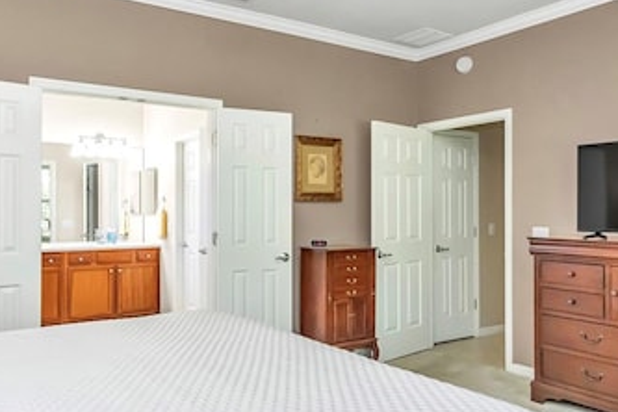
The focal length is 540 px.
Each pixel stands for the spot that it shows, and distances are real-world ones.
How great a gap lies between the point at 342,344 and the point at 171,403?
2.98m

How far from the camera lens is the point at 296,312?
4415 mm

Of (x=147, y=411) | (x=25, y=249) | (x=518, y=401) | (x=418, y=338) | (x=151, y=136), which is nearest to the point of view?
(x=147, y=411)

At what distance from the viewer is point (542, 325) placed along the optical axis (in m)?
3.78

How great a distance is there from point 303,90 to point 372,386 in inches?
127

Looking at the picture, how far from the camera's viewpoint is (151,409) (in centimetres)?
141

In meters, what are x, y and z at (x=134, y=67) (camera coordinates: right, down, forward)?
(-1.22, -0.96, 3.60)

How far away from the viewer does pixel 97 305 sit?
17.2 ft

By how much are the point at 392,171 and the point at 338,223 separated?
661 millimetres

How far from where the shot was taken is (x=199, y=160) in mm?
4559

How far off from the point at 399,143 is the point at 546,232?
140cm

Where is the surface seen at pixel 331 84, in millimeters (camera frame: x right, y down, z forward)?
(170, -1051, 4679)

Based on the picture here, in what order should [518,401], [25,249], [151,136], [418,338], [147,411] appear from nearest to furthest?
[147,411] < [25,249] < [518,401] < [418,338] < [151,136]

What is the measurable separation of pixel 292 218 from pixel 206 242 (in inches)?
29.1

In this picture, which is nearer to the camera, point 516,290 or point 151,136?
point 516,290

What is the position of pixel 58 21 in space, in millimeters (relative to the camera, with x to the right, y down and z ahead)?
(-1618, -1187, 3298)

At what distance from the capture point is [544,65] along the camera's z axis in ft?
14.0

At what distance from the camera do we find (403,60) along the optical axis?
520 centimetres

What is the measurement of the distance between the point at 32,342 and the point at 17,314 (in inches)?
45.2

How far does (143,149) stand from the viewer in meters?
6.11

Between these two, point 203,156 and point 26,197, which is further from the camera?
point 203,156

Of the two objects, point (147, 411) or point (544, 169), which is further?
point (544, 169)

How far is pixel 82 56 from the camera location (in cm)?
339
